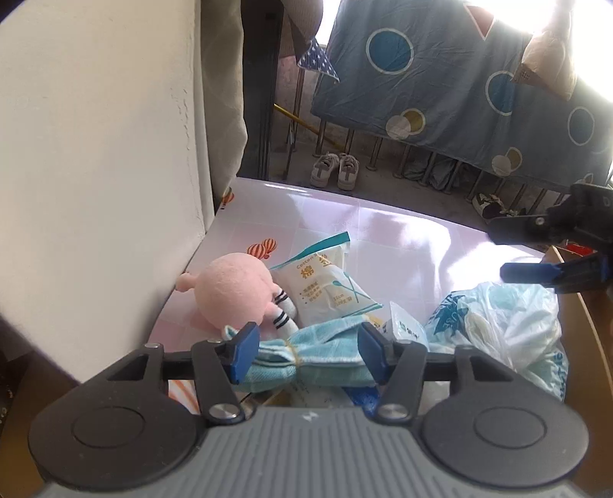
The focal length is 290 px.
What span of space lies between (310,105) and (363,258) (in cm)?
120.1

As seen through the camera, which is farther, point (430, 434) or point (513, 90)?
point (513, 90)

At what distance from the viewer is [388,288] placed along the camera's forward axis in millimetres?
389

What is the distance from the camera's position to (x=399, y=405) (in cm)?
6.2

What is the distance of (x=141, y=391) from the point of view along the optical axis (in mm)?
60

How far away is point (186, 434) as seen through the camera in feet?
0.162

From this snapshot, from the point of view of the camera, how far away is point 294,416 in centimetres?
5.9

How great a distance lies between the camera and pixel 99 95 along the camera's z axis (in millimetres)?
137

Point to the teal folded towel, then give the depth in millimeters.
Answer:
(326, 340), 246 millimeters

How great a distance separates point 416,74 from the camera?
1024 mm

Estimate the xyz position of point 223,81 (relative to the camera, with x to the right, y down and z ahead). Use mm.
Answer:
(-117, -244, 319)

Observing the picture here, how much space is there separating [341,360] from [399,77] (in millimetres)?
1290

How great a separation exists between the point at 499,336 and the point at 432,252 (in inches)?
8.59

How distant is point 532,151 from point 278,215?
144.4 centimetres

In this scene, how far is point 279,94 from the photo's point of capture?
1335 millimetres

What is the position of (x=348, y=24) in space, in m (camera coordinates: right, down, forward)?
(0.166, -1.030, 0.915)

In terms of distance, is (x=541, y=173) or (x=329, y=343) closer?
(x=329, y=343)

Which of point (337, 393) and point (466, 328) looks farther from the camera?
point (466, 328)
